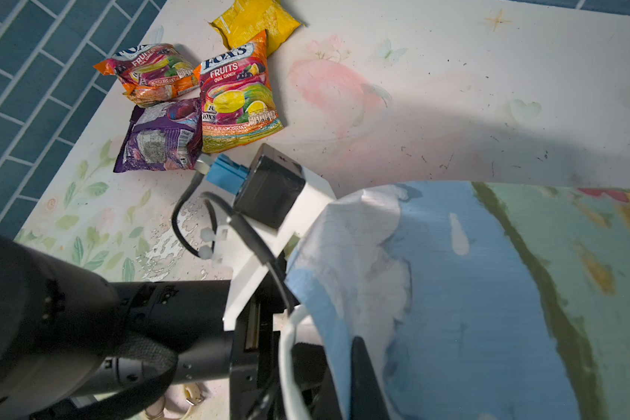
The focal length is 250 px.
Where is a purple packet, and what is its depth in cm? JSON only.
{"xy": [160, 135], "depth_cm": 37.0}
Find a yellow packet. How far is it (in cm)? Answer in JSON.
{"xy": [255, 14], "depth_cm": 39.2}
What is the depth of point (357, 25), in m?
0.40
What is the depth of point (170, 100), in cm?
42.0
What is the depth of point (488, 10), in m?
0.36
